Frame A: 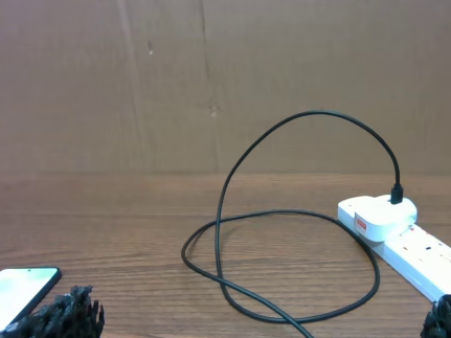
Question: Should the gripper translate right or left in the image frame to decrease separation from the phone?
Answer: left

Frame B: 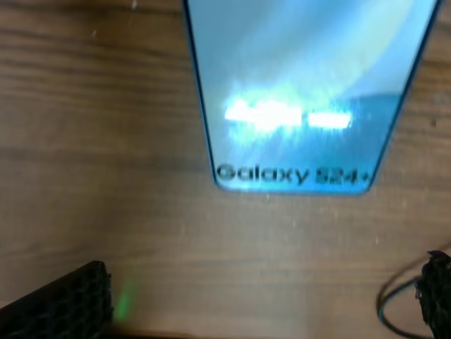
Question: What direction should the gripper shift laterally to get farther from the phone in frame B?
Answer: left

